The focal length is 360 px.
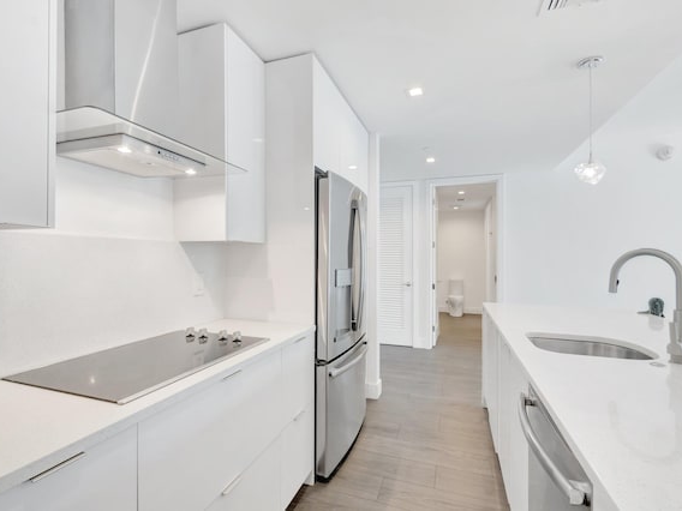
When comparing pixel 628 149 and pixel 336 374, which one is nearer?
pixel 336 374

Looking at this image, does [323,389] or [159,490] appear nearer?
[159,490]

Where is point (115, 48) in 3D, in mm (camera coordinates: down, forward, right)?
(-734, 1241, -799)

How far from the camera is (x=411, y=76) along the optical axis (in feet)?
7.55

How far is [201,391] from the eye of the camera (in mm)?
1175

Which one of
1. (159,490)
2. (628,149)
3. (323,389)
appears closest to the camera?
(159,490)

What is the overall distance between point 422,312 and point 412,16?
3983mm

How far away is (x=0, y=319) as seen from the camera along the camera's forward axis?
46.6 inches

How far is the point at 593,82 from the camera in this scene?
2.40 m

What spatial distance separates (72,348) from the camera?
55.2 inches

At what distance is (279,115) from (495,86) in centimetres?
148

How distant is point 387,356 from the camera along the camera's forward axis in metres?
4.66

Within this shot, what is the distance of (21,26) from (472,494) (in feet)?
8.87

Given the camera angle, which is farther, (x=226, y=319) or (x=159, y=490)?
(x=226, y=319)

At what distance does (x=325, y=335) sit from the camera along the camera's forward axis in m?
2.03

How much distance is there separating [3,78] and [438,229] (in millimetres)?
8612

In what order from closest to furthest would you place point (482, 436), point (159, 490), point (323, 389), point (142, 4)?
point (159, 490) → point (142, 4) → point (323, 389) → point (482, 436)

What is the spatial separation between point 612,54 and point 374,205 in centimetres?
185

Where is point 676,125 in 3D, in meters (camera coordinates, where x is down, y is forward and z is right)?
(-1.34, 3.80, 3.44)

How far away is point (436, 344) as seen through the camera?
536 centimetres

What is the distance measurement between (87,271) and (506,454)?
214 centimetres

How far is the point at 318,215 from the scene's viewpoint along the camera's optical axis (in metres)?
2.05

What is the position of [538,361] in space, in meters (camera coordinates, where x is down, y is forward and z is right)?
(0.39, 1.33, 0.72)
